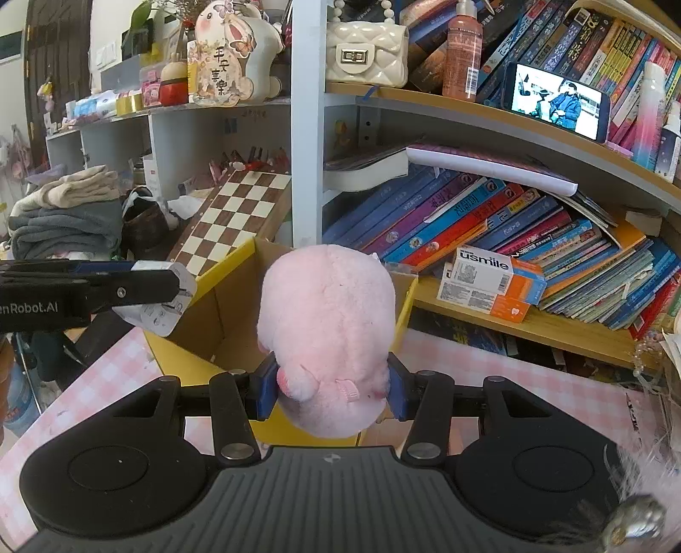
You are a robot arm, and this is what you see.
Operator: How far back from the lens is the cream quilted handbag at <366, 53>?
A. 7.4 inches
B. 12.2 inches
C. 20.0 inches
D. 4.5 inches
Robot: B
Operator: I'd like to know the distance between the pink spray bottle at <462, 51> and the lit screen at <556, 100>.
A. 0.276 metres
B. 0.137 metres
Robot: B
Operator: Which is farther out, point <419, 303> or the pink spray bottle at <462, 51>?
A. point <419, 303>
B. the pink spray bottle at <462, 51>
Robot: A
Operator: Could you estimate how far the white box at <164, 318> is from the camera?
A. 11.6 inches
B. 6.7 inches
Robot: B
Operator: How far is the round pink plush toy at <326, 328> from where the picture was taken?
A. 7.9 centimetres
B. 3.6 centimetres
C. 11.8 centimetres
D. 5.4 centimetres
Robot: C
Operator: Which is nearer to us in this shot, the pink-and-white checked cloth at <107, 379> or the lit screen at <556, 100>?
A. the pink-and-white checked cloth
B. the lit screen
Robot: B
